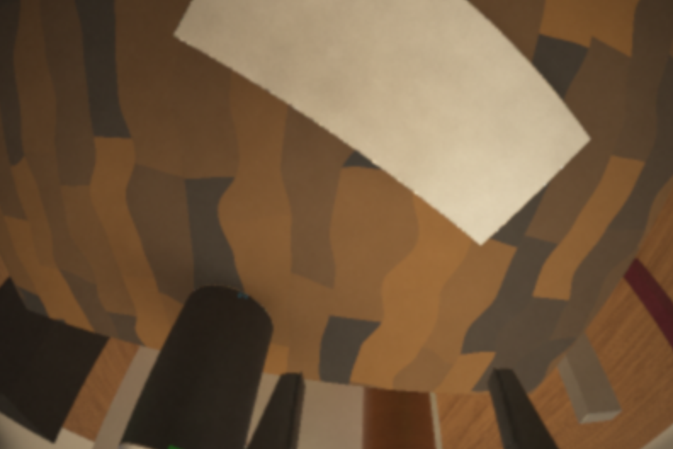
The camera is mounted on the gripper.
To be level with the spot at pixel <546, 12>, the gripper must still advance 97 mm.
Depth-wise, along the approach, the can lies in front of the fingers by 19 mm.
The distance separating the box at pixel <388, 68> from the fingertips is 107 mm.
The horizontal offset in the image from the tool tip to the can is 90 mm left.
